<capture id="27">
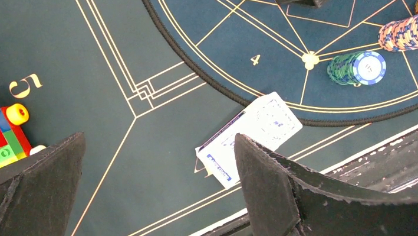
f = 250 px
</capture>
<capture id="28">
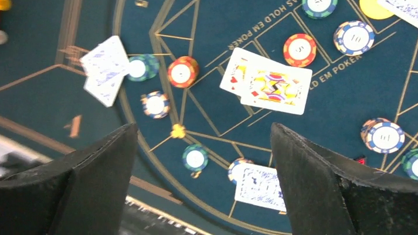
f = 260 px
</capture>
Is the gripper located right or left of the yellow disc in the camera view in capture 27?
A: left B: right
B
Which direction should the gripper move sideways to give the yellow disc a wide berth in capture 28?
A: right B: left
B
